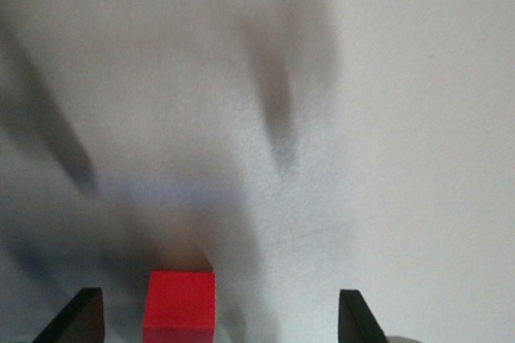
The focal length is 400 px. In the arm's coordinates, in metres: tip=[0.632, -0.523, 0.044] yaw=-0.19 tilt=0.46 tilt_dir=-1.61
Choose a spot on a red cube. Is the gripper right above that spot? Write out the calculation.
Red cube: pixel (180, 306)
Where the gripper would land: (219, 235)
Error right in the image ~ -0.021 m
Error up in the image ~ -0.019 m
Image right, in the arm's axes = (cos(yaw), sin(yaw)) = (cos(-0.19), sin(-0.19)) = (0.982, -0.189)
Image up, in the arm's axes = (-sin(yaw), cos(yaw)) = (0.189, 0.982)
Move = error right * image right + error up * image up = -0.021 * (0.982, -0.189) + (-0.019) * (0.189, 0.982) = (-0.024, -0.015) m
Goal = tip + move = (0.632, -0.523) + (-0.024, -0.015) = (0.608, -0.538) m
Length of the move = sqrt((-0.024)**2 + (-0.015)**2) = 0.028 m
Lined up (within 0.02 m)? 0.028 >= 0.02, so no
